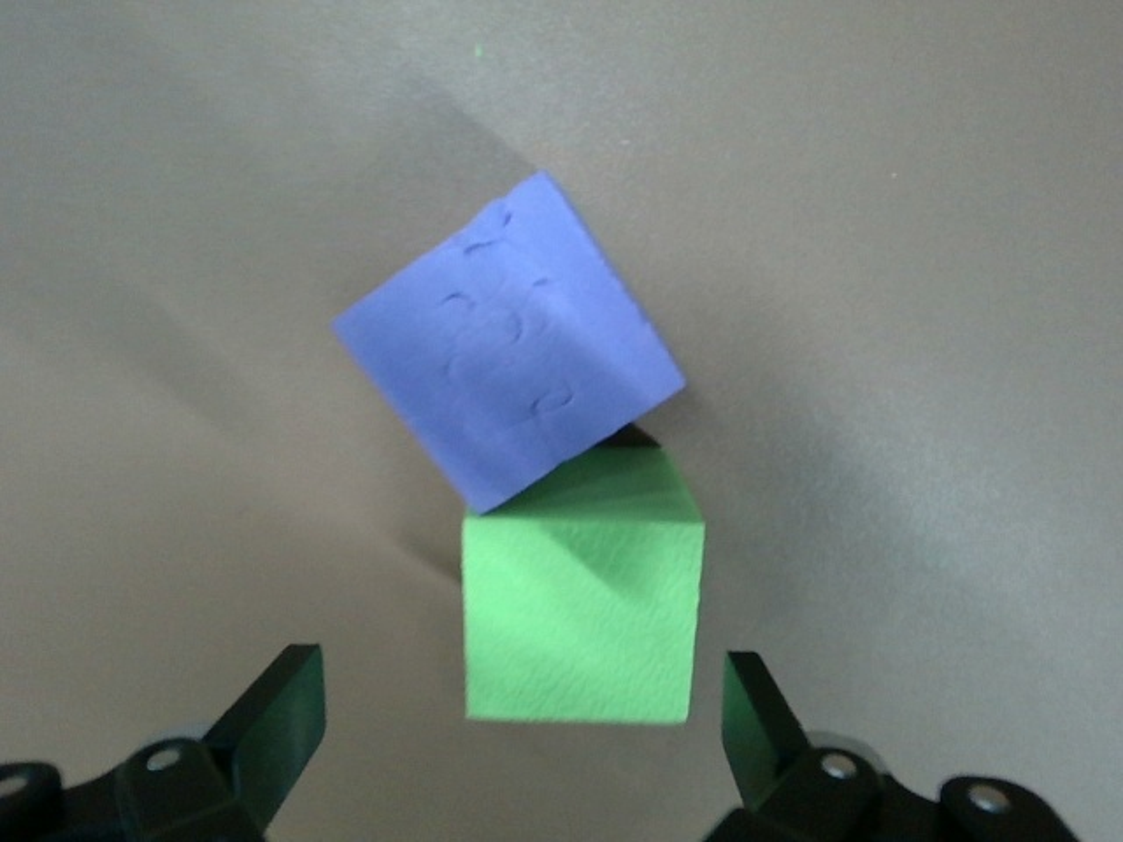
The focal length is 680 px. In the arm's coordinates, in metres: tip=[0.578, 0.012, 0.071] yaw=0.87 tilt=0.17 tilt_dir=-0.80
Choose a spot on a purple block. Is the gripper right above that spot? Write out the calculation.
Purple block: at (509, 344)
Going straight down, the gripper lands at: (529, 646)
Gap right in the picture ≈ -0.002 m
Gap up in the picture ≈ 0.080 m
Picture right, in the arm's axes = (cos(yaw), sin(yaw)) = (cos(0.87), sin(0.87)) = (0.645, 0.764)
Picture up, in the arm's axes = (-sin(yaw), cos(yaw)) = (-0.764, 0.645)
Move = gap right * picture right + gap up * picture up = -0.002 * (0.645, 0.764) + 0.080 * (-0.764, 0.645) = (-0.062, 0.050) m
New position = tip + move = (0.578, 0.012) + (-0.062, 0.050) = (0.516, 0.062) m
Length of the move = sqrt((-0.062)^2 + 0.050^2) = 0.080 m
Lined up (within 0.02 m)? 0.080 >= 0.02, so no
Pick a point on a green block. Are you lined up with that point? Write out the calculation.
Green block: at (583, 607)
Going straight down, the gripper lands at: (529, 646)
Gap right in the picture ≈ 0.014 m
Gap up in the picture ≈ 0.012 m
Picture right, in the arm's axes = (cos(yaw), sin(yaw)) = (cos(0.87), sin(0.87)) = (0.645, 0.764)
Picture up, in the arm's axes = (-sin(yaw), cos(yaw)) = (-0.764, 0.645)
Move = gap right * picture right + gap up * picture up = 0.014 * (0.645, 0.764) + 0.012 * (-0.764, 0.645) = (0.000, 0.018) m
New position = tip + move = (0.578, 0.012) + (0.000, 0.018) = (0.578, 0.030) m
Length of the move = sqrt(0.000^2 + 0.018^2) = 0.018 m
Lined up (within 0.02 m)? 0.018 < 0.02, so yes
